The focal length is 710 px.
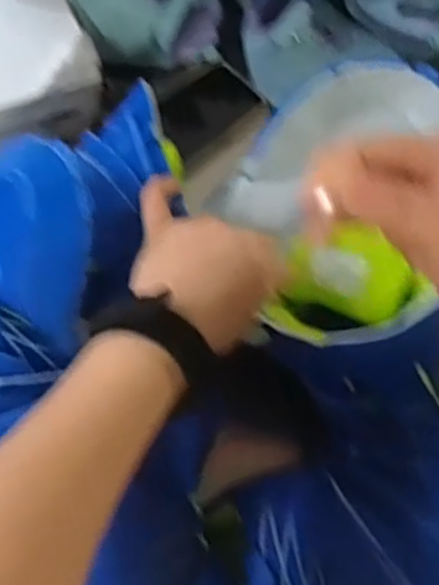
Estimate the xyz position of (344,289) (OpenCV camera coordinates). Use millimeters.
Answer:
(79, -3, 463)

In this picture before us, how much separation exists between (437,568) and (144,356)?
0.713 feet

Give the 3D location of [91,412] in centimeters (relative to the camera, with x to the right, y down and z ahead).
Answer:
(-5.6, 5.1, 31.5)

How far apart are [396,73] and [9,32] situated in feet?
1.154

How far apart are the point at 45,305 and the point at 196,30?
1.299 ft

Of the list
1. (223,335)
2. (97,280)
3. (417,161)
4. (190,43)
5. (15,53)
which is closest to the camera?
(417,161)

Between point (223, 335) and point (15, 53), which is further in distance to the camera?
point (15, 53)

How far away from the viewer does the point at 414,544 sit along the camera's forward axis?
1.420 feet

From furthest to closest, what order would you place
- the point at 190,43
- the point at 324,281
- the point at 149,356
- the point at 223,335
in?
the point at 190,43
the point at 324,281
the point at 223,335
the point at 149,356

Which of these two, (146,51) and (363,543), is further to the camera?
(146,51)

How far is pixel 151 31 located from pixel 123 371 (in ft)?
1.418

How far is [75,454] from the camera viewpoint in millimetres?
303

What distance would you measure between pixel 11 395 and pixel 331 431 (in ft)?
0.768

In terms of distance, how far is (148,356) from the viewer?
1.110ft

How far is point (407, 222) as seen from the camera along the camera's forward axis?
0.289 m

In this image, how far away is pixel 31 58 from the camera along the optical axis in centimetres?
60.9

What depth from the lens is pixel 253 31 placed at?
66.3cm

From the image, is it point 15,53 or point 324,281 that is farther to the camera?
point 15,53

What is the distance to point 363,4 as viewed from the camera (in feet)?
2.229

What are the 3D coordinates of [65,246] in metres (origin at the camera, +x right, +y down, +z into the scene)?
(-0.089, -0.027, 0.406)

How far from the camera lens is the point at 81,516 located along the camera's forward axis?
0.304 metres

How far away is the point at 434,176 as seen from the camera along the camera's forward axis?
11.65 inches

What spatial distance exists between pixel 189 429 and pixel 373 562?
4.99 inches
